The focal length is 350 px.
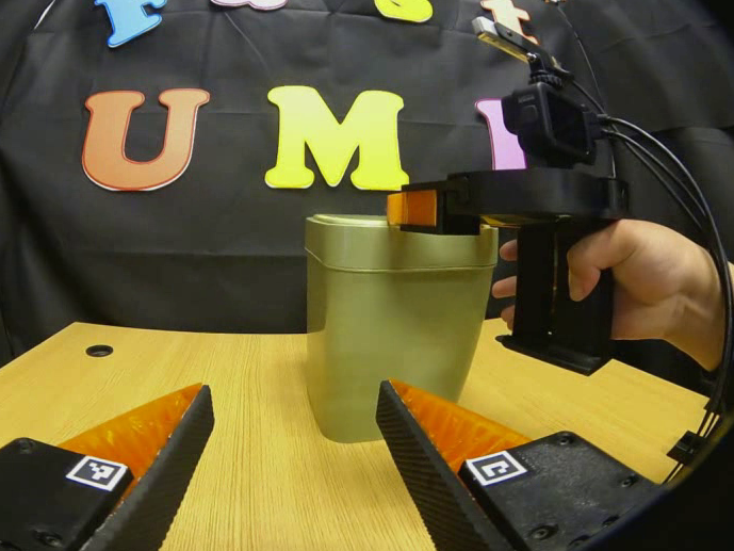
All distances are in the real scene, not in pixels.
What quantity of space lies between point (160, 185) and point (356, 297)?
0.572 meters

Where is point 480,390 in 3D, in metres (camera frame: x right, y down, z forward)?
(0.177, 0.195, 0.469)

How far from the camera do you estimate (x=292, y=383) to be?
0.466 m

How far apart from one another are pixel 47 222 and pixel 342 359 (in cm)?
71.8

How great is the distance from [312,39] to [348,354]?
862 millimetres

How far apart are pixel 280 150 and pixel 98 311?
59.1 cm

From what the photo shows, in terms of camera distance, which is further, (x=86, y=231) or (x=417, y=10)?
(x=417, y=10)

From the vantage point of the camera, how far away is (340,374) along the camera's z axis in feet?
1.012

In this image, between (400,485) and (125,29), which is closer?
(400,485)

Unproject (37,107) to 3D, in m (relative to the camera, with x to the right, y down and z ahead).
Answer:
(-0.760, -0.451, 0.418)

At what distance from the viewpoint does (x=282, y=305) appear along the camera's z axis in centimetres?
72.8

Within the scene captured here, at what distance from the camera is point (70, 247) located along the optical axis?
52.0 centimetres

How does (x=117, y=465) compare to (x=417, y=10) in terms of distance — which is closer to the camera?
(x=117, y=465)

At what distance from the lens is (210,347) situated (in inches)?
21.37

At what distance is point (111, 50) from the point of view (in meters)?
0.479

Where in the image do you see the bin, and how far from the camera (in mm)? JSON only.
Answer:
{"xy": [392, 326], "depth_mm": 302}

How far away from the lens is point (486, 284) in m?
0.338

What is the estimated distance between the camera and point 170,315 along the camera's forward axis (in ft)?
2.082
